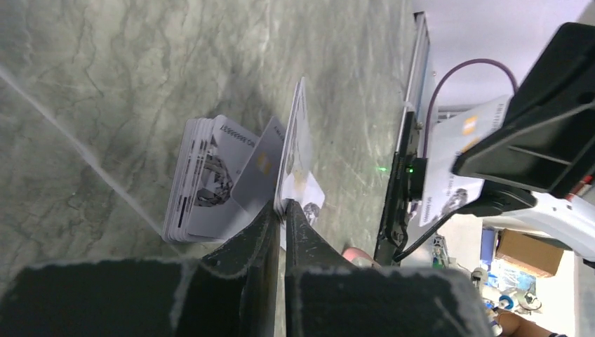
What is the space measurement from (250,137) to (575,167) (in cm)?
20.9

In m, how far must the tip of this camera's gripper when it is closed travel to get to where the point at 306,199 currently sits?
0.052

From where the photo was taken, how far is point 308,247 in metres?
0.086

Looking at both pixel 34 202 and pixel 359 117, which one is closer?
pixel 34 202

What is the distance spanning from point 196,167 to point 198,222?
0.078 feet

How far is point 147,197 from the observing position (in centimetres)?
11.8

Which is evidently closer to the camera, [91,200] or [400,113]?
[91,200]

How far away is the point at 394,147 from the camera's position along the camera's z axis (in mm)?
421

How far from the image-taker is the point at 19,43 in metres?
0.083

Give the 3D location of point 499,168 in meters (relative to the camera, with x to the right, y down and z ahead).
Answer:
(0.131, -0.001, 0.194)

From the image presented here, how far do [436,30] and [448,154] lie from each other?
0.467m

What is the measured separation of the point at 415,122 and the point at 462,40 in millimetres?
205

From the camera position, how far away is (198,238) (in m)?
0.132

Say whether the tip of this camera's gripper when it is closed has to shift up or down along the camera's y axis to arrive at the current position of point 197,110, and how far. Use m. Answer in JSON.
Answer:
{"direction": "up", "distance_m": 0.044}

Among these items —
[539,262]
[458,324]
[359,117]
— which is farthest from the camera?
[539,262]

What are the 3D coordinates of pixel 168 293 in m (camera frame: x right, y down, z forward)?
(-0.014, 0.013, 0.033)

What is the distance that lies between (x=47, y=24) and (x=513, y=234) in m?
2.676

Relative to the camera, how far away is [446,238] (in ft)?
7.486

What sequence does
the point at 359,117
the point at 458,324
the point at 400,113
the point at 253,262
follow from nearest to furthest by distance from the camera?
the point at 458,324
the point at 253,262
the point at 359,117
the point at 400,113

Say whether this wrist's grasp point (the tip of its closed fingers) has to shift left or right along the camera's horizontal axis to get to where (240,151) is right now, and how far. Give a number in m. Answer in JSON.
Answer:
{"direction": "left", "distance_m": 0.021}

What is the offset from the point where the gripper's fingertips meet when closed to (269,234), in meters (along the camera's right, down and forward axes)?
(-0.003, 0.004, -0.047)

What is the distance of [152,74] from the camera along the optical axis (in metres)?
0.117

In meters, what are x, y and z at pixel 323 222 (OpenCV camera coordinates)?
(0.022, 0.042, 0.247)

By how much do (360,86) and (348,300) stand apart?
0.951ft

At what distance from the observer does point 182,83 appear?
0.420ft

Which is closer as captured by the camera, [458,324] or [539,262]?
[458,324]

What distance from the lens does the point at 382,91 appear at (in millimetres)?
357
